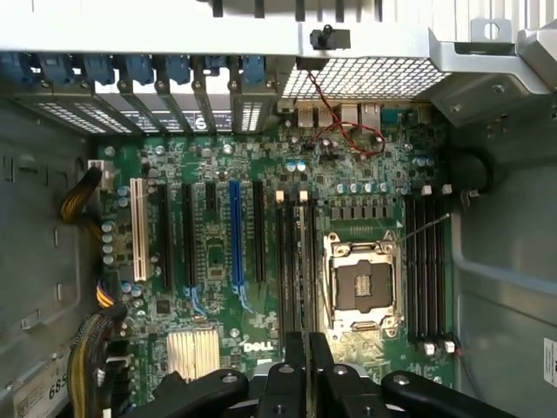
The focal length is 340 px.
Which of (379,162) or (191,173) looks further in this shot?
(379,162)

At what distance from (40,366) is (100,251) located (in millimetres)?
106

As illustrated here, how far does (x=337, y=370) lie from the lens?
108mm

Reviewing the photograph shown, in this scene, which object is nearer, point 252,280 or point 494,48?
point 494,48

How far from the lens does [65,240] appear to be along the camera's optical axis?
0.25 metres

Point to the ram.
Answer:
(302, 252)

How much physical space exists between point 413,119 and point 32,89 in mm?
288

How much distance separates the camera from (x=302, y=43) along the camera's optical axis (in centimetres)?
16.1

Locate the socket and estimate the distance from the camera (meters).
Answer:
[361,282], 0.322 meters

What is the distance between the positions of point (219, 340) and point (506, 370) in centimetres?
23.9

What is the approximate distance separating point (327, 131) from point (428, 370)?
25.2cm

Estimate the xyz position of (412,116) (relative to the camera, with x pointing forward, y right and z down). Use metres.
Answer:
(0.316, 0.124, -0.090)

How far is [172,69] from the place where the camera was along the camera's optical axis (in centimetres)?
18.2

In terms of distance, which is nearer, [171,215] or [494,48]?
[494,48]

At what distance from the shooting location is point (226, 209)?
1.012 ft

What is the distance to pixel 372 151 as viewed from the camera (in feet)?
1.06

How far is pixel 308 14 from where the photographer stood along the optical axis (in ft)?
1.09

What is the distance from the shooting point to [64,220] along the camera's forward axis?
9.18 inches

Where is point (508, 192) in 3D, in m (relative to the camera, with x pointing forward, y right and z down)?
(0.265, 0.180, -0.016)
